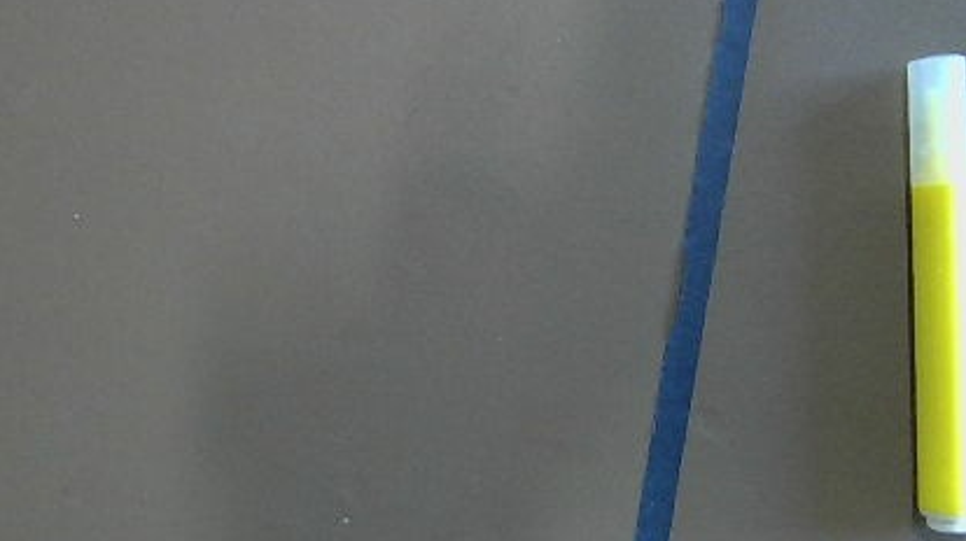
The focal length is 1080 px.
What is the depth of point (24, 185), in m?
0.353
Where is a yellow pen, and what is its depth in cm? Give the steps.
Position in the image: (941, 299)
Opposite edges: (936, 57), (949, 532)
Size in pixels = √((949 - 936)² + (532 - 57)²) = 475 px
True size ≈ 13.3 cm
Depth = focal length × true size / size in pixels = 1080 × 13.3 / 475 = 30.2 cm
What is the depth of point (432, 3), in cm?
33.2
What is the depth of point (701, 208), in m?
0.320
